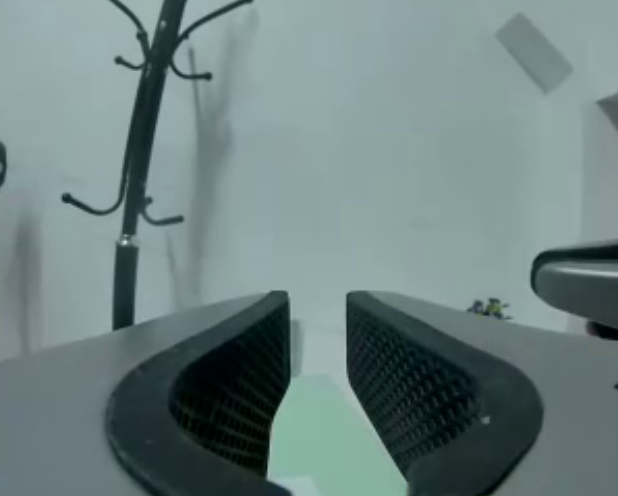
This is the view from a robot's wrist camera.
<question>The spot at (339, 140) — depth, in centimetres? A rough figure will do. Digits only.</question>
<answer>77</answer>
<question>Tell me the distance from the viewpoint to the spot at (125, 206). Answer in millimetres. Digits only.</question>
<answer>602</answer>
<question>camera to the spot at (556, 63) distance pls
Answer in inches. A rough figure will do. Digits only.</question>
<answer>23</answer>
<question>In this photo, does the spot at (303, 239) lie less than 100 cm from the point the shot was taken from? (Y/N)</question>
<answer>Y</answer>
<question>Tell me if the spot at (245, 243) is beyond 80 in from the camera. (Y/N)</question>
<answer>N</answer>
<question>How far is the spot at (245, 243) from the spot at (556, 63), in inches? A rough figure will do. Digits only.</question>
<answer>38</answer>
